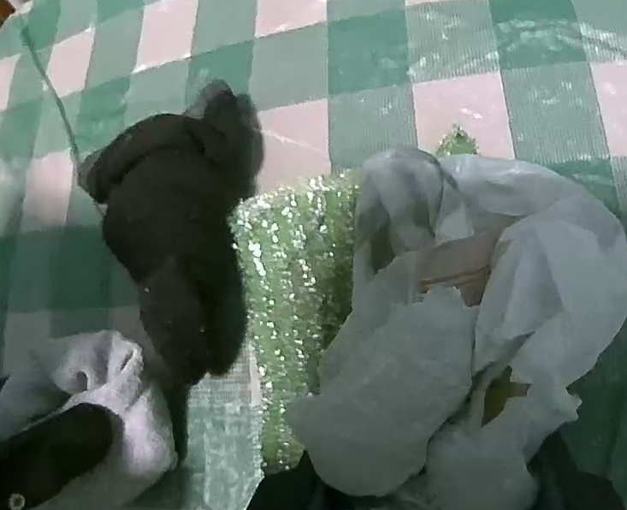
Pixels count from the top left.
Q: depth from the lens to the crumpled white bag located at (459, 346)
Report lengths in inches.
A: ~3.5 inches
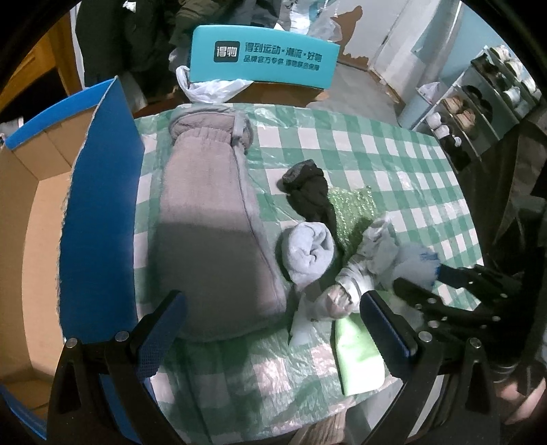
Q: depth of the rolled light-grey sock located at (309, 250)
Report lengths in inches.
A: ~7.0 inches
